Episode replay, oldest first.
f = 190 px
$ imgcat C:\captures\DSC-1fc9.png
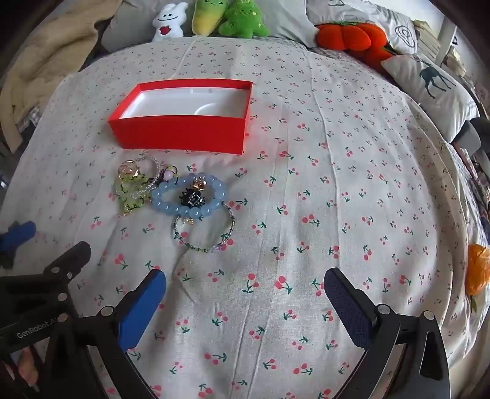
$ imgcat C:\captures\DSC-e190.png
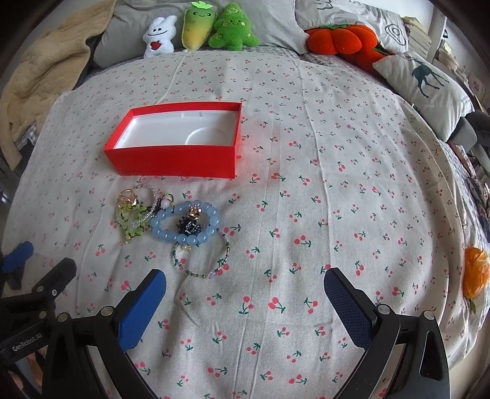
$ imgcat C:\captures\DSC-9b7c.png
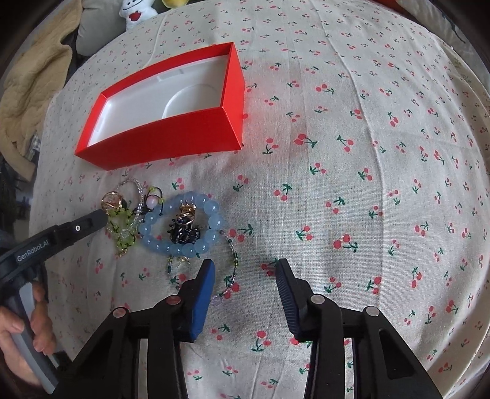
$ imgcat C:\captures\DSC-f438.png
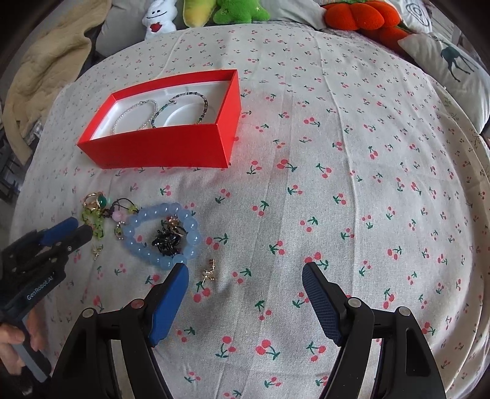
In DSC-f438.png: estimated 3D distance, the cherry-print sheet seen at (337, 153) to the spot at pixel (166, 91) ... 7.9 inches
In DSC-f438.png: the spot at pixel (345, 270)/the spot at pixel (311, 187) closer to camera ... the spot at pixel (345, 270)
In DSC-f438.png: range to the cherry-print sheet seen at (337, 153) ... 6.6 inches
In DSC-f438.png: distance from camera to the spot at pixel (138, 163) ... 6.9 inches
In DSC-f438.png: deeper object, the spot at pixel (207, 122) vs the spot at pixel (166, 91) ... the spot at pixel (166, 91)
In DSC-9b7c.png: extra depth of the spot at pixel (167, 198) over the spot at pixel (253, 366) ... 1.9 inches
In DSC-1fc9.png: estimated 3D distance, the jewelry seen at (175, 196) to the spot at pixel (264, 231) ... 3.9 inches
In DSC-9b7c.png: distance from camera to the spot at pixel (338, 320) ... 2.4 inches
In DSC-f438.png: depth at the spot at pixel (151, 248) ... 5.7 inches
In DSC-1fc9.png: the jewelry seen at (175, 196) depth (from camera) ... 7.5 inches
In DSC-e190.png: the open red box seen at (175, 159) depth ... 8.0 inches
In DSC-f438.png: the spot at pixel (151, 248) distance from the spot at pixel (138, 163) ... 3.8 inches
